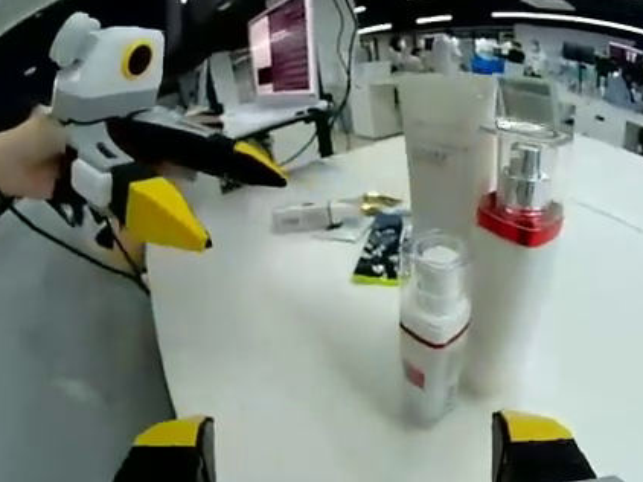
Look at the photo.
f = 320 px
**Question:** Does the small white bottle at (435, 313) fall short of being as close to the camera as the monitor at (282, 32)?
**Answer:** no

**Question:** Would denying that the small white bottle at (435, 313) is to the right of the monitor be a mistake?
**Answer:** yes

**Question:** Suppose the image is a map with north at the bottom. Is the monitor north of the small white bottle at (435, 313)?
**Answer:** no

**Question:** If this photo were rotated a full 360 degrees, would the small white bottle at (435, 313) end up to the right or left of the monitor?
**Answer:** right

**Question:** Calling sorted(objects, key=lambda o: o.y) on pixel coordinates with y pointing down, which is first, the small white bottle at (435, 313) or the monitor?
**Answer:** the monitor

